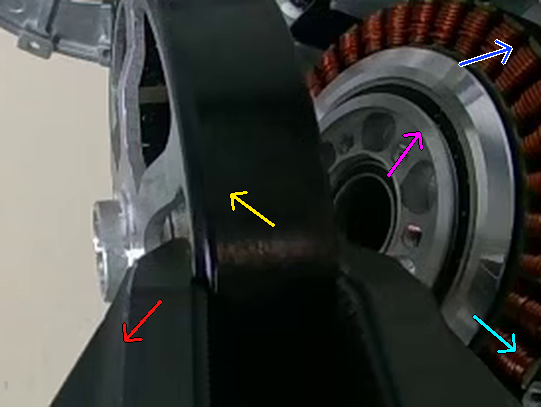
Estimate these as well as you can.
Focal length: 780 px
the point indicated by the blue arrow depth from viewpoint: 11.9 cm
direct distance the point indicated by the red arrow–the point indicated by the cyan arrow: 6.1 cm
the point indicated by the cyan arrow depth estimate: 10.9 cm
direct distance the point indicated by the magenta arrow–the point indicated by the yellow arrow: 5.7 cm
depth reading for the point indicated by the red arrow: 6.8 cm
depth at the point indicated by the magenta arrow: 12.7 cm
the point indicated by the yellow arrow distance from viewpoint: 7.8 cm
